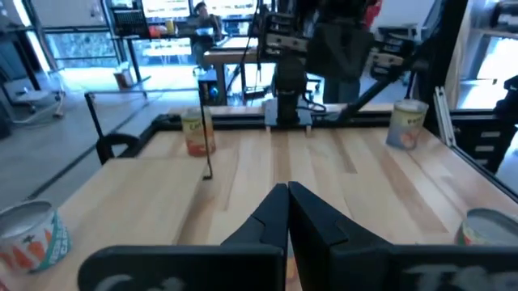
1. To drag the corn can at pixel (191,116) across to the carrot-label can at pixel (35,238), does it go up or down in the image?
down
2. If someone dragged the carrot-label can at pixel (35,238) to the silver-topped can at pixel (409,113), would that drag bring the object closer to the camera or farther from it?
farther
3. To end up at the corn can at pixel (191,116), does the carrot-label can at pixel (35,238) have to move farther from the camera or closer to it?
farther
